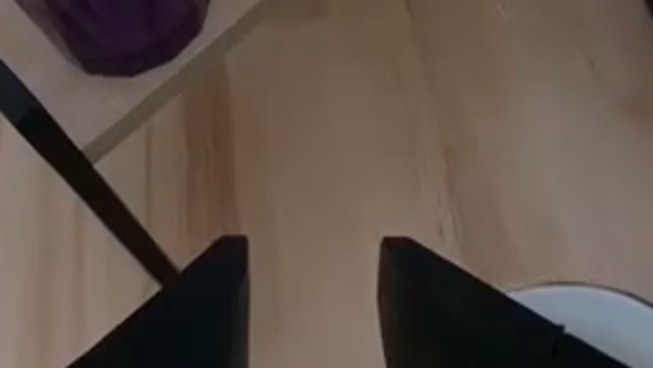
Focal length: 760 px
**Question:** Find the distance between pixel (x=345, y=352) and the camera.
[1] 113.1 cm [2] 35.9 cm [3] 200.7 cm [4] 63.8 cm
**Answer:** 2

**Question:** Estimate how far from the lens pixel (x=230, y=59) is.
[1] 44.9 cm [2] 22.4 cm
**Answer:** 1

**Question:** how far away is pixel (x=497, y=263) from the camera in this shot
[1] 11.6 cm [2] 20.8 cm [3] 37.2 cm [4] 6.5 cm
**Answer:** 3

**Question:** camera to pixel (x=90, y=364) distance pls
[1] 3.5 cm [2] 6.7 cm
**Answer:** 2

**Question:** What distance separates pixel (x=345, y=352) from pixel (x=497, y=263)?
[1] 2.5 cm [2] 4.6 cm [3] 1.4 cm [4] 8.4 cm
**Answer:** 4

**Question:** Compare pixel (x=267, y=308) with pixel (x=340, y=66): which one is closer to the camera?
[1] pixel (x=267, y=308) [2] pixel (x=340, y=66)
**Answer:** 1

